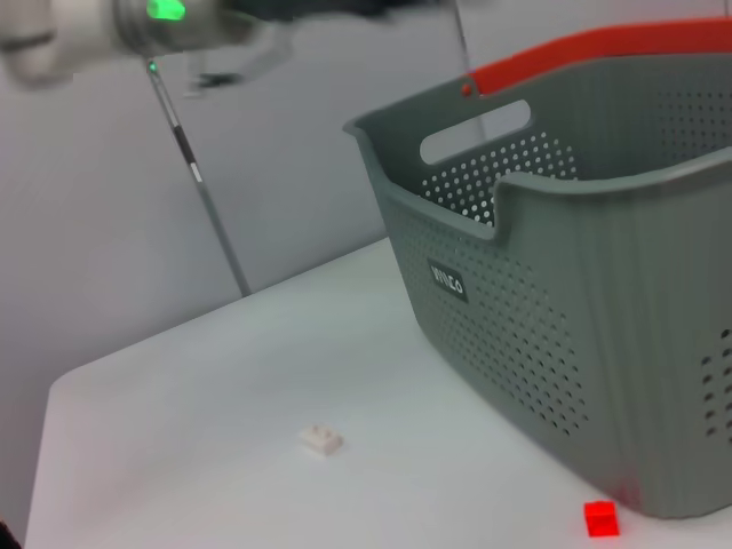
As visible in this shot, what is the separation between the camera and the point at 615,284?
11.94 inches

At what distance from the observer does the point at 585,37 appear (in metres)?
0.624

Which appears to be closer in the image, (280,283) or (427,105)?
(427,105)

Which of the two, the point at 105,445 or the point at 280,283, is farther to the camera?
the point at 280,283

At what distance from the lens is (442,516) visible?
426mm

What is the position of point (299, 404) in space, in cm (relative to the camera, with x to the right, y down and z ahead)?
(-6.4, 10.9, 59.5)

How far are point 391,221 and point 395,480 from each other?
0.647 ft

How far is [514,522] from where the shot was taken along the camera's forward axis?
0.405 meters

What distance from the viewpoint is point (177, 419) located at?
63.7 centimetres

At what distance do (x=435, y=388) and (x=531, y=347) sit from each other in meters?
0.175

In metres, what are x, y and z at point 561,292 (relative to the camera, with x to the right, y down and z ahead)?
(0.091, 0.007, 0.336)

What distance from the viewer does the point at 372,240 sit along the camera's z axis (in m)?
0.906

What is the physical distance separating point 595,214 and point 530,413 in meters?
0.184

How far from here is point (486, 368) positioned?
1.556ft

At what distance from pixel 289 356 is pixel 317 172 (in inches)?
10.56

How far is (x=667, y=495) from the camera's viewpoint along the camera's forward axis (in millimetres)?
354

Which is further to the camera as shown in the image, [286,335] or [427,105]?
[286,335]

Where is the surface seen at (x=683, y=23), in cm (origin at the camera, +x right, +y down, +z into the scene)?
(23.7, -19.4, 53.6)

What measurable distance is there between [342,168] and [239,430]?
15.30 inches

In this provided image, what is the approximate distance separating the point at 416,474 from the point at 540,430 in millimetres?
90

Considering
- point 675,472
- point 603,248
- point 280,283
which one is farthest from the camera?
point 280,283

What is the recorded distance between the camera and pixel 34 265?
0.782 metres

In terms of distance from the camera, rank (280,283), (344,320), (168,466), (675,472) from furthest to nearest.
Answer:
(280,283), (344,320), (168,466), (675,472)
